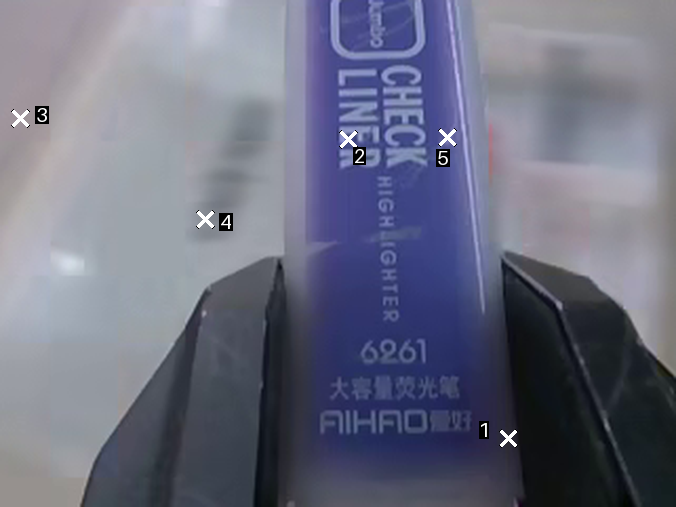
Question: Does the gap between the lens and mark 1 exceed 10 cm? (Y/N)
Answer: N

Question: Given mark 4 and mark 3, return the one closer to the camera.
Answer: mark 4

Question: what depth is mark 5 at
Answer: 9.3 cm

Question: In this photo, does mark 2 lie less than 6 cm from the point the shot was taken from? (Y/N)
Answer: N

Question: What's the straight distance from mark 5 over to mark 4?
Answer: 20.0 cm

